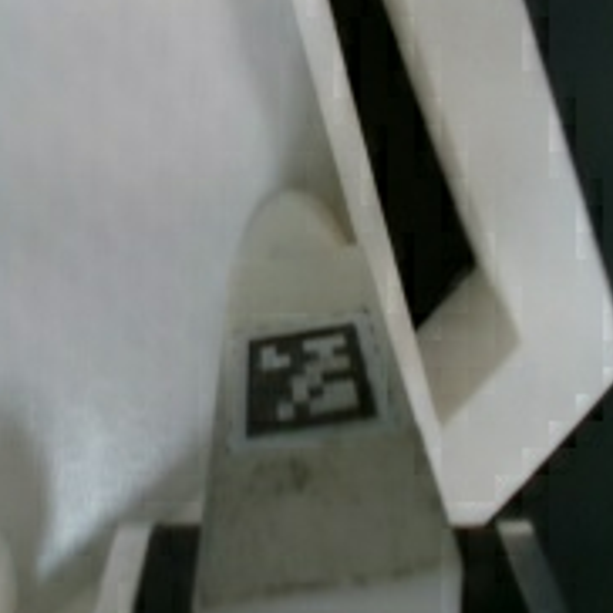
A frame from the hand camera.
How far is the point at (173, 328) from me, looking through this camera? 154 millimeters
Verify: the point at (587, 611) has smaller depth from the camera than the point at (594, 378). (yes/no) No
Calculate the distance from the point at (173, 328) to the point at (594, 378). 112 millimeters
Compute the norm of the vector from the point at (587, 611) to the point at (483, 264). 102 millimeters
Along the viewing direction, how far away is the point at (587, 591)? 186 millimeters
